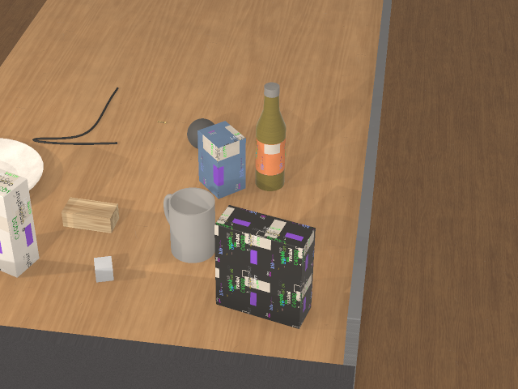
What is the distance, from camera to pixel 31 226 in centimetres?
187.2

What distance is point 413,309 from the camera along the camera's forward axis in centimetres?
310.7

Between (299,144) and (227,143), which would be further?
(299,144)

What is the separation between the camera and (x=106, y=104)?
7.722 feet

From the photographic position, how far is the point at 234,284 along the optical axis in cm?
178.6

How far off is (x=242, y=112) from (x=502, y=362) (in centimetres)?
115.3

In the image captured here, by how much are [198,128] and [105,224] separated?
32.7cm

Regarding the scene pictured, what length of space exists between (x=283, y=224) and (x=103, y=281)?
377 millimetres

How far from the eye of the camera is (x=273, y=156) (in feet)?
6.739

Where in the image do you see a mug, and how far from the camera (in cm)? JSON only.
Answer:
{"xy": [191, 228], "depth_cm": 187.3}

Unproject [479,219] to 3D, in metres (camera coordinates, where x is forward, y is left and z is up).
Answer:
(3.462, -0.743, -0.083)

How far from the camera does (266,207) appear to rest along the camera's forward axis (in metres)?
2.060

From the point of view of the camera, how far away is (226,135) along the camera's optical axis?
6.695 ft

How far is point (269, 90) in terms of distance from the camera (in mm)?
1979

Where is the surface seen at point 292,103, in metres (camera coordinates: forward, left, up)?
(2.378, -0.078, 0.211)

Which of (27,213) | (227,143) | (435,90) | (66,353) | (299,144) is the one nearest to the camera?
(66,353)

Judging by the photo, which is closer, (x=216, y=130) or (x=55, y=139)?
(x=216, y=130)

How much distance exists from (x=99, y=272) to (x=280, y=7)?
116.2cm
